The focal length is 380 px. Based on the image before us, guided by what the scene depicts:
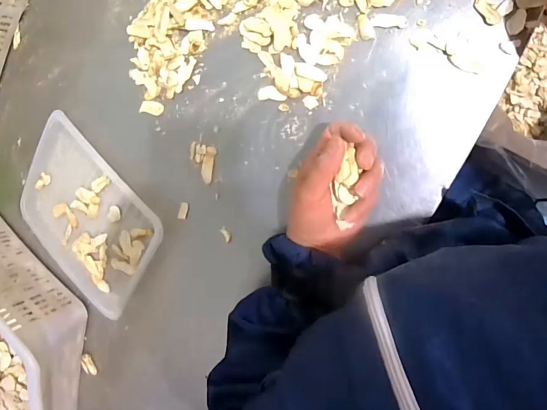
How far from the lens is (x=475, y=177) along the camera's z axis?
45.7 centimetres

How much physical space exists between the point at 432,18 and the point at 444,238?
23.7 cm

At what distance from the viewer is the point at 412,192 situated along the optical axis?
39.7cm

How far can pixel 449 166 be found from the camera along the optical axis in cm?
37.8

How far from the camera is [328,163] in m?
0.343

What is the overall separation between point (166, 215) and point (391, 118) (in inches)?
11.94

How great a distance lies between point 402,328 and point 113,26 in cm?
51.1

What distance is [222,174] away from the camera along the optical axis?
456mm

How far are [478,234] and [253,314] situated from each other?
0.251m

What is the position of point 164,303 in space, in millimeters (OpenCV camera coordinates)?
(-159, 139, 520)

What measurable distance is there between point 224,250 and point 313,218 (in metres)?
0.153

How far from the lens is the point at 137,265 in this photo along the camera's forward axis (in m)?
0.506

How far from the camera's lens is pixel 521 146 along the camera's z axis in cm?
42.6

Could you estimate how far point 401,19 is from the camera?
1.168ft

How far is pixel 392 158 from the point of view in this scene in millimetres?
395

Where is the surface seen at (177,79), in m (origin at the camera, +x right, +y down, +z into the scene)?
(-0.123, -0.150, 0.444)

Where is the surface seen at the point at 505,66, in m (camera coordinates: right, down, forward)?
(0.244, -0.150, 0.336)
